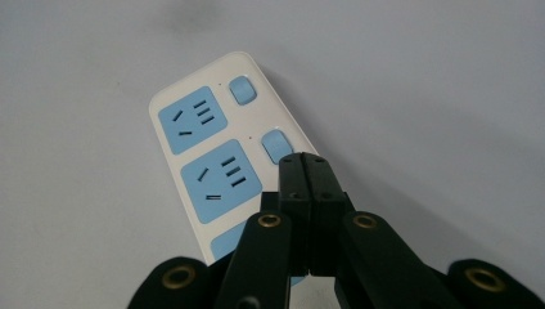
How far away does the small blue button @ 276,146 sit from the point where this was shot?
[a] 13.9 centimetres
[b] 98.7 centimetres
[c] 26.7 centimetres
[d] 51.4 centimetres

[a]

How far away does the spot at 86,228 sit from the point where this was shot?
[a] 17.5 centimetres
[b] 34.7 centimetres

[a]

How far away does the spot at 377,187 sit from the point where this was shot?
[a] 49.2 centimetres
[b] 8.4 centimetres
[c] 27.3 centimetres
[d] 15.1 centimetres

[d]

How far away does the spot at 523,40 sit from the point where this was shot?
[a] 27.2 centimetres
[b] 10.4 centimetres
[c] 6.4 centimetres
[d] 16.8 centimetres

[d]

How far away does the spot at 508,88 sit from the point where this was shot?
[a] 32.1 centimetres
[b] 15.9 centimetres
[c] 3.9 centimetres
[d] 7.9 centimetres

[b]

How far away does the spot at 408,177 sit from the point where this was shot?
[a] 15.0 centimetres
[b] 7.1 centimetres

[a]

